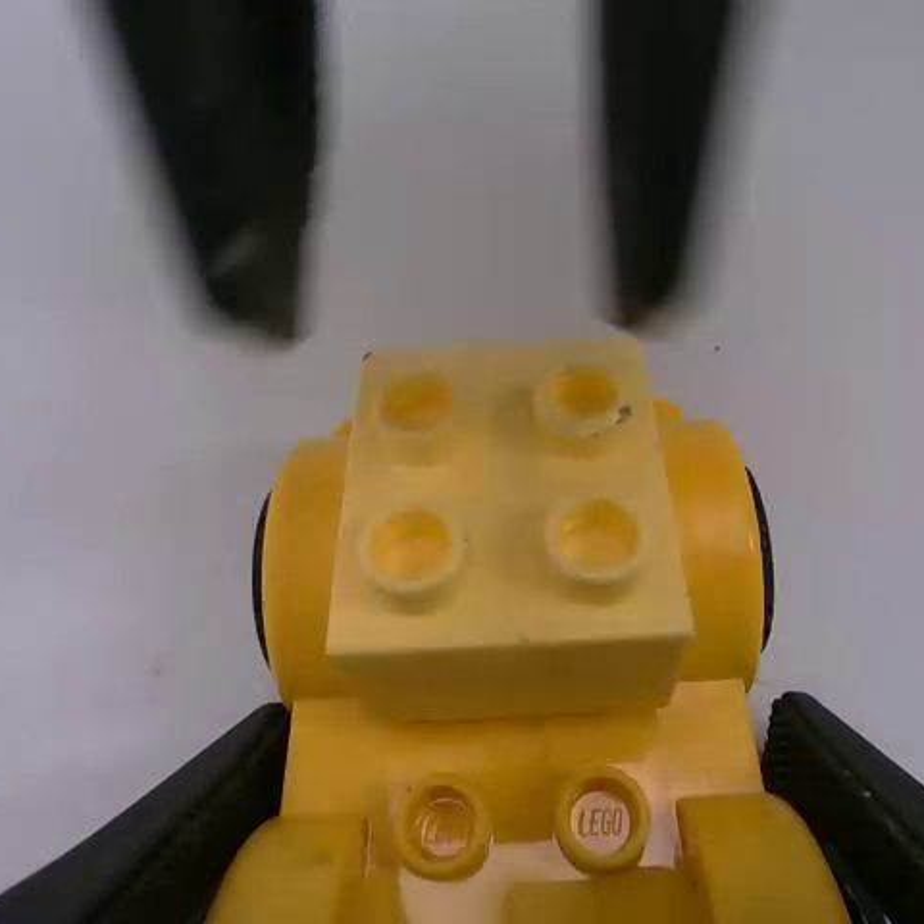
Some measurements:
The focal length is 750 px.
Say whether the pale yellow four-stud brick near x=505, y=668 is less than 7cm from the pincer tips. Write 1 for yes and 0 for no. 1
